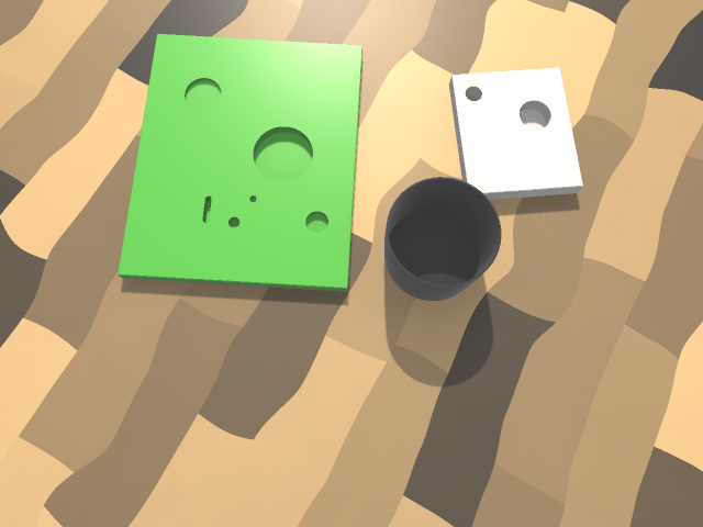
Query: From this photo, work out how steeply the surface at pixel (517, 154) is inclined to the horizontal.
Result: 0 degrees
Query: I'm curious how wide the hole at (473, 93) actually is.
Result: 0.4 in
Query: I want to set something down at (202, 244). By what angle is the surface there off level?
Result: 0 degrees
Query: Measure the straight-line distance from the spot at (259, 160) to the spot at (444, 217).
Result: 4.9 in
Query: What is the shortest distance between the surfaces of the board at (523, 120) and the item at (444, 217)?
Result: 0.5 in
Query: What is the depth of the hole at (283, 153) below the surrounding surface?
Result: 0.3 in
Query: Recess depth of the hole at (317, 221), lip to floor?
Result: 0.2 in
